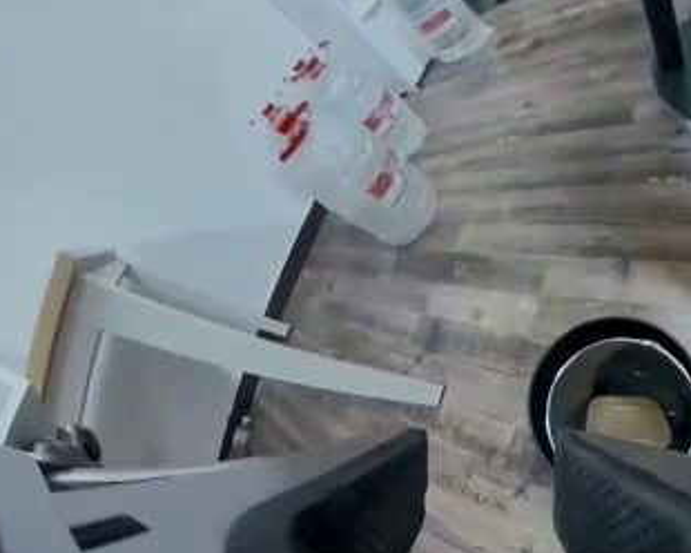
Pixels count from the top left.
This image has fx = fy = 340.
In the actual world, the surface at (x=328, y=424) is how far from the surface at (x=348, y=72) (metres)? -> About 1.283 m
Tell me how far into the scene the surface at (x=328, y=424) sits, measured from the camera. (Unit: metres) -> About 1.187 m
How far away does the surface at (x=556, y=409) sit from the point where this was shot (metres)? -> About 0.400 m
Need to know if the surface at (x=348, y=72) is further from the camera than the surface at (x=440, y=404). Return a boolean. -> True
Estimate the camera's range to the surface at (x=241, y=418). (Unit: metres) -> About 1.706 m
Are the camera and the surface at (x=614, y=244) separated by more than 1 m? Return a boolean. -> False
